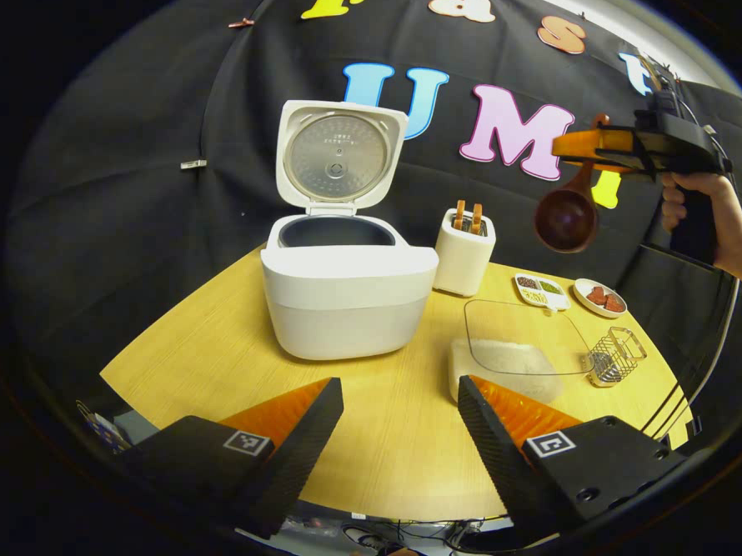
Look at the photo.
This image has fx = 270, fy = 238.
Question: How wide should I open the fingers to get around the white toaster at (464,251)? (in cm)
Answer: 11.9 centimetres

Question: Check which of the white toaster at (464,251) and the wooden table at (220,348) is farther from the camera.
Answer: The white toaster

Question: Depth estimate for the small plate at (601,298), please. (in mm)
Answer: 637 millimetres

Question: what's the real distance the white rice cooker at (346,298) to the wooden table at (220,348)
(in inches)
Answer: 9.7 inches

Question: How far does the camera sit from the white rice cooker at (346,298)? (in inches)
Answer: 11.4 inches

